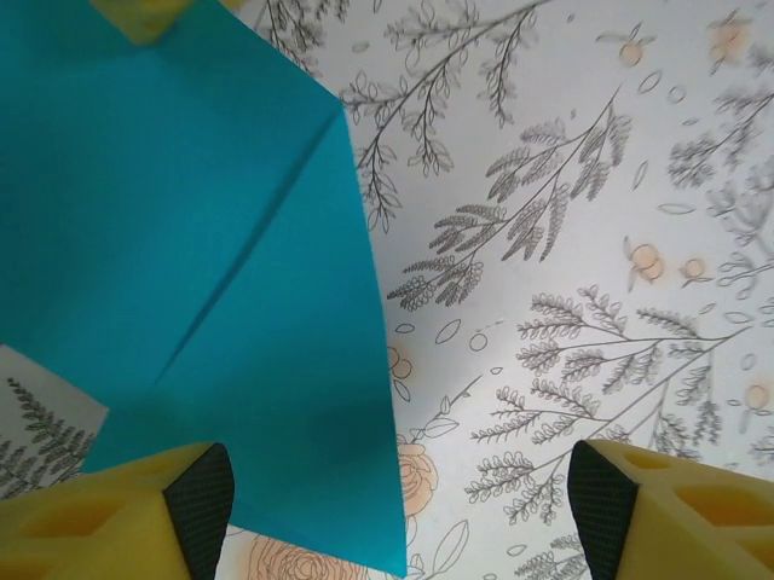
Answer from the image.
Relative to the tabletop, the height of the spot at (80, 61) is 1.6 inches.
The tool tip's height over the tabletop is 2.6 inches.
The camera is 6.2 inches above the tabletop.
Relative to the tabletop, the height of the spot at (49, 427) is 0.0 inches.
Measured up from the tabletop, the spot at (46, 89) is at 1.5 inches.
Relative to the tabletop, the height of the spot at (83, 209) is 1.4 inches.
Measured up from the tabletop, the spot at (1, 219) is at 1.5 inches.
